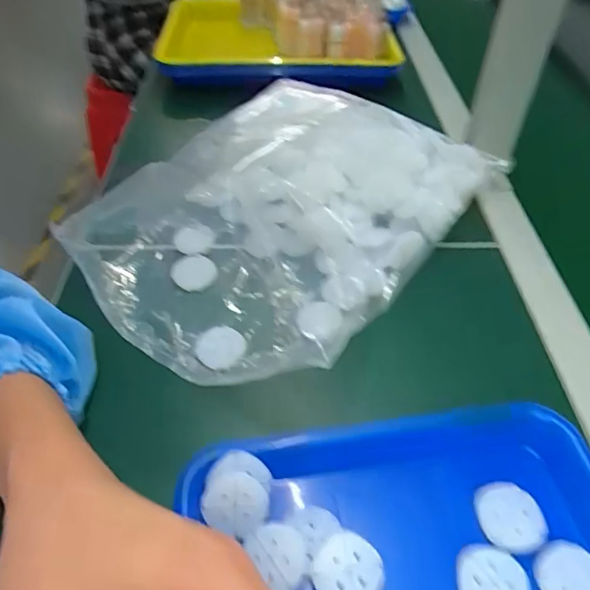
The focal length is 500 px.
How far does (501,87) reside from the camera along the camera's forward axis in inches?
21.65

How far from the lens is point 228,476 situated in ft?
0.95

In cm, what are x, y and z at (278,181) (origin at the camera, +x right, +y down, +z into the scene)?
(-1.6, -10.9, 48.6)

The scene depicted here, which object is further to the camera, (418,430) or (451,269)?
(451,269)

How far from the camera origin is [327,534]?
10.86 inches

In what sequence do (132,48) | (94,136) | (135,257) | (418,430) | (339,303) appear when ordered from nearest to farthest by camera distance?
1. (418,430)
2. (339,303)
3. (135,257)
4. (132,48)
5. (94,136)

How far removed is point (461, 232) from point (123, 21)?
1.08 m

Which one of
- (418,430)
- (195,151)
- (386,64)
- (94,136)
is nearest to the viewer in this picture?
(418,430)

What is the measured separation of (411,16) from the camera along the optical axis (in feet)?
3.45

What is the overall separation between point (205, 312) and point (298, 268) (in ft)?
0.31

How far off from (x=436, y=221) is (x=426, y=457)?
0.767 ft

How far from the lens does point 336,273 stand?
0.44 m

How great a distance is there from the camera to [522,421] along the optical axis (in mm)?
320

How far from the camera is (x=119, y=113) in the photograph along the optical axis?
1.39 metres

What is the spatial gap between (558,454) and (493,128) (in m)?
0.43

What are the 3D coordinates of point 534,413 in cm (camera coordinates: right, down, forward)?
(15.2, 7.5, 31.8)

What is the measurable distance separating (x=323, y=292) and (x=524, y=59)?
12.85 inches

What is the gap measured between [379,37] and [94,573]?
0.80m

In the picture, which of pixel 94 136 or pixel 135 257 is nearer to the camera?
pixel 135 257

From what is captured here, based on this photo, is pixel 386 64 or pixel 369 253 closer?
pixel 369 253

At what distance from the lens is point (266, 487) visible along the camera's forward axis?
0.973 feet

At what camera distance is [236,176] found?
49.7 cm

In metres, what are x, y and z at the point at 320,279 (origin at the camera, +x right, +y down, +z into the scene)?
(0.022, -0.014, 0.444)
